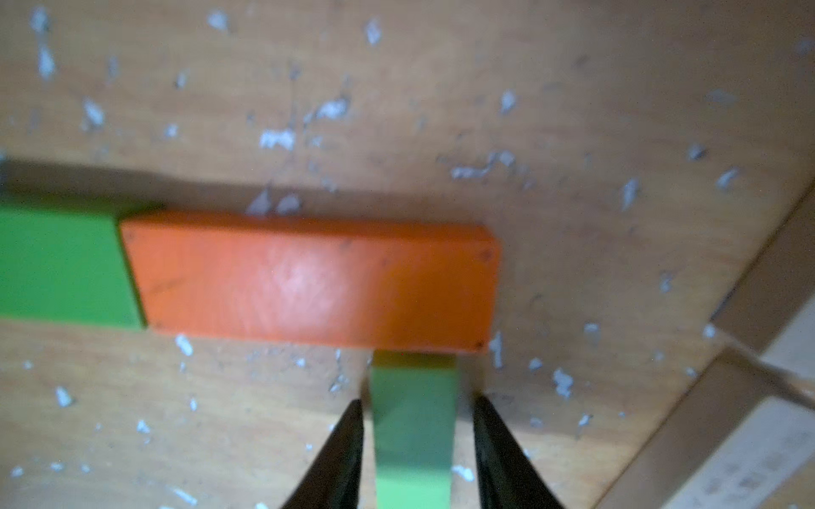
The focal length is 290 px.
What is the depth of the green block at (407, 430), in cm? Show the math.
Actual size ≈ 2.4 cm
Opposite edges: (374, 430), (454, 430)
Size in pixels = 454 - 374 = 80 px
Distance from the camera = focal length * actual size / size in pixels = 290 * 2.4 / 80 = 8.7 cm
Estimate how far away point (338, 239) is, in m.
0.066
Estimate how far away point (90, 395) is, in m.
0.102
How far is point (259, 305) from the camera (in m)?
0.072
